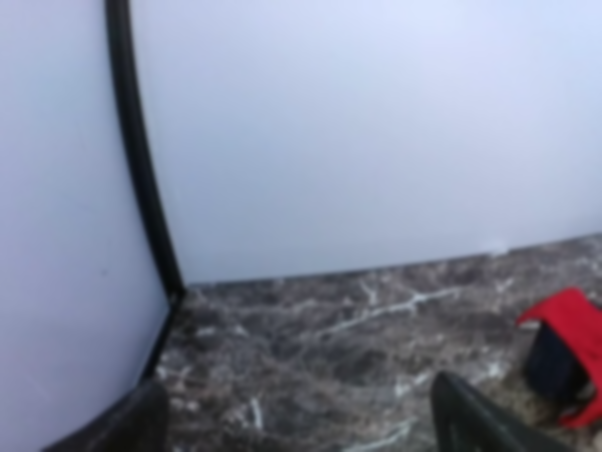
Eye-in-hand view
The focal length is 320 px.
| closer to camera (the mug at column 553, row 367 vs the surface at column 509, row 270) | The mug at column 553, row 367. |
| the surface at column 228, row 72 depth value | 423 mm. |
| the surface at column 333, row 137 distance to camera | 465 mm. |
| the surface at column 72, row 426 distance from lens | 230 mm. |
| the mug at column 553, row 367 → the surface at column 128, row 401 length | 347 mm. |
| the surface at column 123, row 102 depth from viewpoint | 408 mm. |
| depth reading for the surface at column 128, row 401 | 70 mm. |
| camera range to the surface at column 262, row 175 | 487 mm. |
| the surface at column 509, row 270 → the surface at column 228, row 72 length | 545 mm. |
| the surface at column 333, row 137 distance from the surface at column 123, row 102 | 319 mm. |
